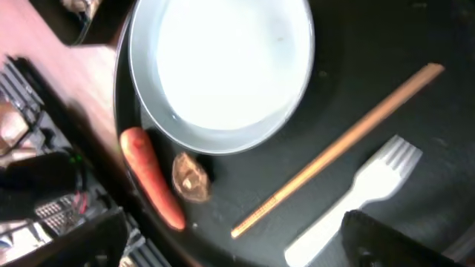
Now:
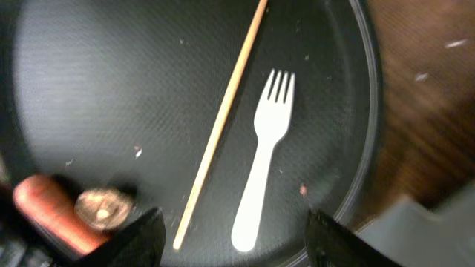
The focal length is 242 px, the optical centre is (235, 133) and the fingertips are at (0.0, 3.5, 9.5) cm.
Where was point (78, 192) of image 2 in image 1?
[169, 155]
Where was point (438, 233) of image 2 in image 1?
out of view
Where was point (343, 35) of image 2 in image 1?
out of view
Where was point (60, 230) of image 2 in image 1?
[144, 181]
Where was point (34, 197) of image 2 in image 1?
[135, 148]
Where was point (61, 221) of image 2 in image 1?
[148, 175]
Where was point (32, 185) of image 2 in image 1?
[134, 136]
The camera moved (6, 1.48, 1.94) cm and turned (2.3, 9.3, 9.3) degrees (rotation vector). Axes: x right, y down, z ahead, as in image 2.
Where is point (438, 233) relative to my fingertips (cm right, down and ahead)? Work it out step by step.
In image 1: out of view, so can't triangulate
Depth ≈ 16.3 cm
Right of the camera ≈ 13.9 cm
Down from the camera ≈ 6.8 cm
Offset = (right, down, depth) - fingertips = (13.9, 6.8, 16.3) - (0.0, 3.5, 9.5) = (13.9, 3.3, 6.8) cm
Between the fingers? no
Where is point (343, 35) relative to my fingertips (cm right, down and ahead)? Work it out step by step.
In image 1: out of view, so can't triangulate
Depth ≈ 17.2 cm
Right of the camera = (x - centre x) * depth / focal length = (343 - 235) * 17.2 / 242 = 7.7 cm
Down from the camera = (y - centre y) * depth / focal length = (35 - 133) * 17.2 / 242 = -7.0 cm
Offset = (right, down, depth) - fingertips = (7.7, -7.0, 17.2) - (0.0, 3.5, 9.5) = (7.7, -10.5, 7.7) cm
Between the fingers? no
